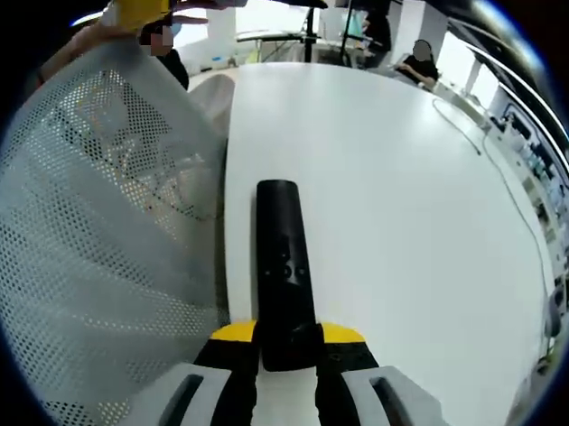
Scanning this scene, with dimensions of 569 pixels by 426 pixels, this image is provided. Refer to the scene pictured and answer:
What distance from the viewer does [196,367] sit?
0.048 m

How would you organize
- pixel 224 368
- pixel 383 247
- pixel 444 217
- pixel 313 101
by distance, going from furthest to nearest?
pixel 313 101, pixel 444 217, pixel 383 247, pixel 224 368

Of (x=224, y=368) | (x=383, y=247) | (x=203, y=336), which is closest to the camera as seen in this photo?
(x=224, y=368)

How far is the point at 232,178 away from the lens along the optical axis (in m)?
0.193

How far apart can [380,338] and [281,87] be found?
44.0cm

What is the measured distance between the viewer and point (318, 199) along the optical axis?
0.180 metres

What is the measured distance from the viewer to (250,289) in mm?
133

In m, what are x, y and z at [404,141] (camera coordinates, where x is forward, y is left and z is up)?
(0.256, -0.196, 0.124)

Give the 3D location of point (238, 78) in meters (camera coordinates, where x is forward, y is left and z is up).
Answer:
(0.397, 0.117, 0.355)

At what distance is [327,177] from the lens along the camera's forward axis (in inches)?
7.74

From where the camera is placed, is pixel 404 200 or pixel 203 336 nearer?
pixel 203 336

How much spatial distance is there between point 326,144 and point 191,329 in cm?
24.5

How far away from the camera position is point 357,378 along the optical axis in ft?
0.147

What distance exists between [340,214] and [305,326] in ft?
0.346

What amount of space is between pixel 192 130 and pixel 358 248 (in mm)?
209

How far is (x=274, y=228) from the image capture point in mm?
134

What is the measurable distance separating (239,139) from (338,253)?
0.184 m

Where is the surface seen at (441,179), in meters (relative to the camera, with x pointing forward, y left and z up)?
(0.214, -0.235, 0.058)

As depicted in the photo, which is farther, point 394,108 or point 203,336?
point 394,108

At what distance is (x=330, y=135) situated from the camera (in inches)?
9.51

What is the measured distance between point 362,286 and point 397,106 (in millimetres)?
446

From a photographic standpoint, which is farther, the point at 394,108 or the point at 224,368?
the point at 394,108

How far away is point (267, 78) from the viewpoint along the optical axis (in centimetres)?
39.0
